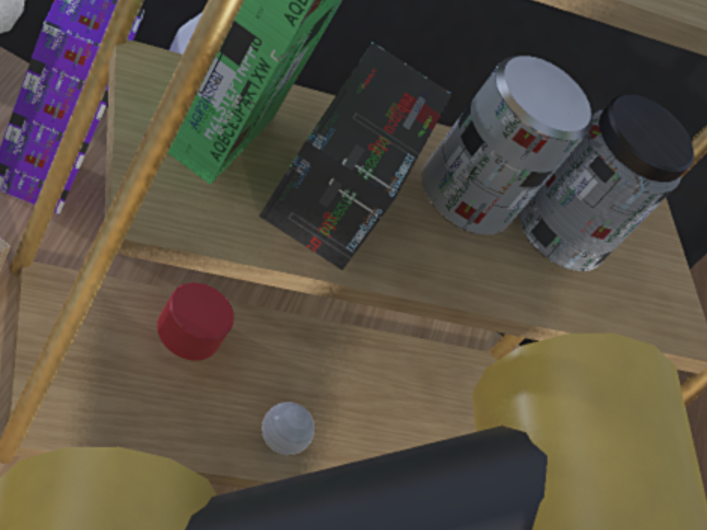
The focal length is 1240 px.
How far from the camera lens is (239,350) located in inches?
41.61

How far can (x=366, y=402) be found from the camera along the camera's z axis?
108.5cm

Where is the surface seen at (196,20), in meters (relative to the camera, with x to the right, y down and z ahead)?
(-0.125, -0.195, 0.986)

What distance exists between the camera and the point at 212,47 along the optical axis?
61.1cm

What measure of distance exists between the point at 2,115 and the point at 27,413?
36.2cm

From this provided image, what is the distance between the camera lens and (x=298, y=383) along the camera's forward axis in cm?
106.4

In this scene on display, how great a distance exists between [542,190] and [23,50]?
0.72 meters

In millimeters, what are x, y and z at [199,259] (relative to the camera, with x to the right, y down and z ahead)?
(-94, -3, 755)

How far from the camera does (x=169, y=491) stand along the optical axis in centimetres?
54.7

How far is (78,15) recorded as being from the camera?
3.112 feet

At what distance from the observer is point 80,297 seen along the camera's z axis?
2.497ft

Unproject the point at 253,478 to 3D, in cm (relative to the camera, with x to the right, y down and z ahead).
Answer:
(-8.0, 17.0, 98.5)

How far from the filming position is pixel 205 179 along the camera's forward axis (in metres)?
0.79

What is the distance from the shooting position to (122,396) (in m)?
0.98
